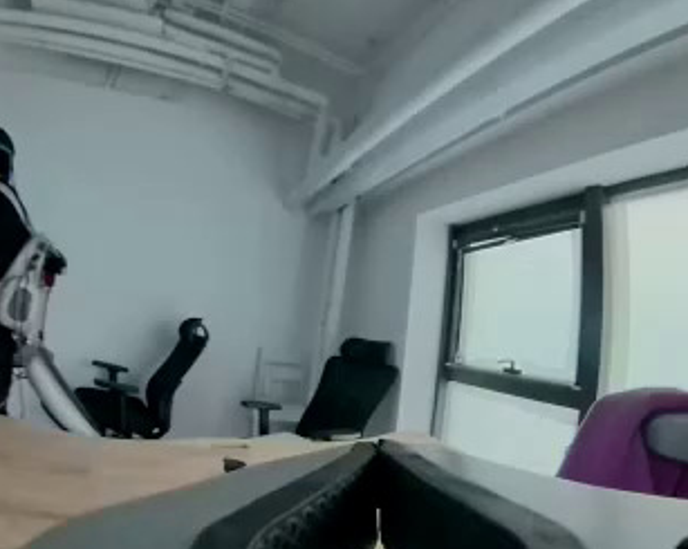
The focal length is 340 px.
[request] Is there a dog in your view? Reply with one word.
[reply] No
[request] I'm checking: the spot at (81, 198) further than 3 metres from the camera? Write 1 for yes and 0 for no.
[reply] 0
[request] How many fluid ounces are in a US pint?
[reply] 16 fluid ounces
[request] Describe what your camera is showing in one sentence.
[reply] A room with pale walls and overhead pipes has two black office chairs beyond a wooden surface, a dark-framed window and something purple on the right, and part of a white and black piece of equipment on the left.
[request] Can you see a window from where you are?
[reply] Yes, there is a dark-framed window on the right.
